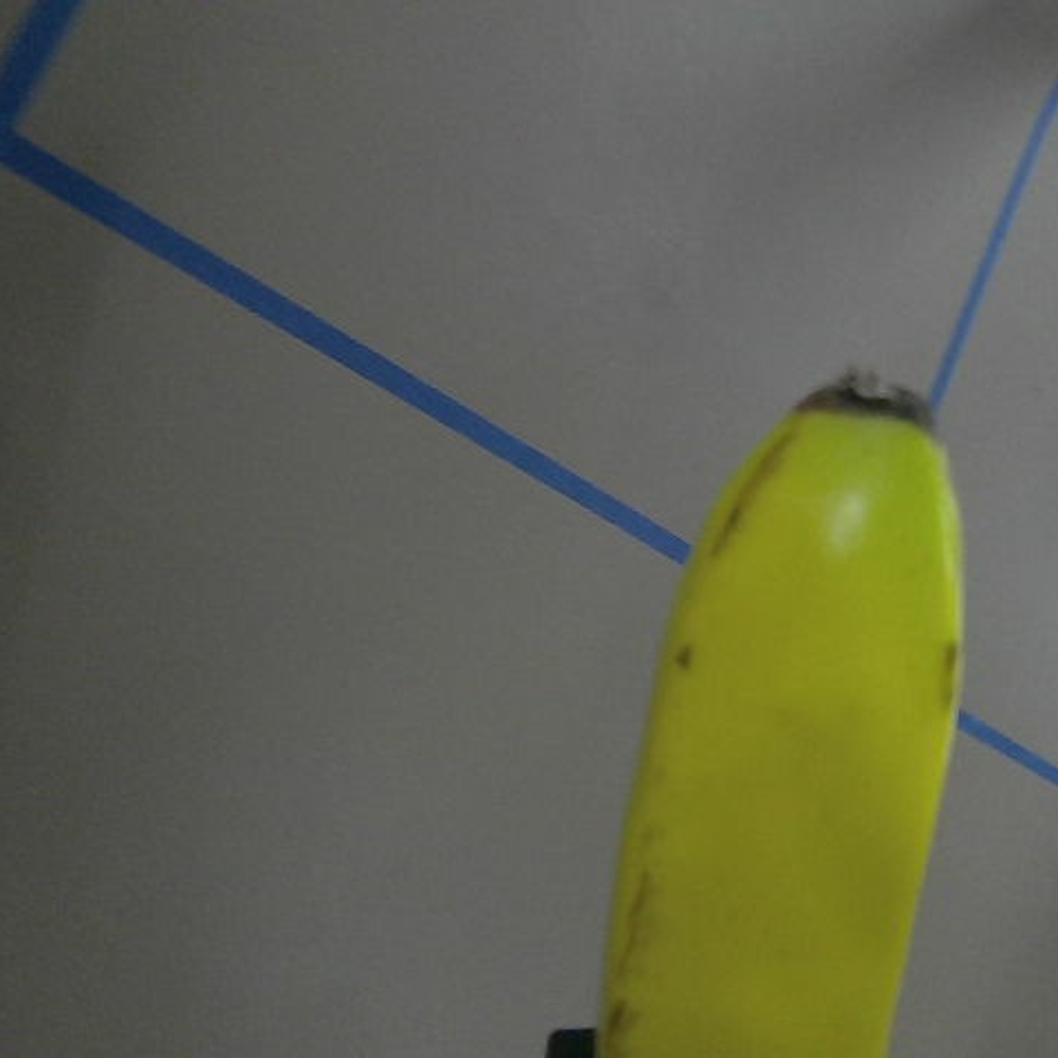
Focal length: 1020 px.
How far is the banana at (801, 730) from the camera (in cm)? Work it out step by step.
Actual size ≈ 4.0 cm
Edges: (656, 700), (947, 762)
Apparent size = √((947 − 656)² + (762 − 700)²) = 298 px
Distance from the camera = focal length × actual size / apparent size = 1020 × 4.0 / 298 = 13.7 cm
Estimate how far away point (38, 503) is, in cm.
31.1
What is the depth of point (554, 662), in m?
0.423
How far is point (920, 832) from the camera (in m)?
0.134
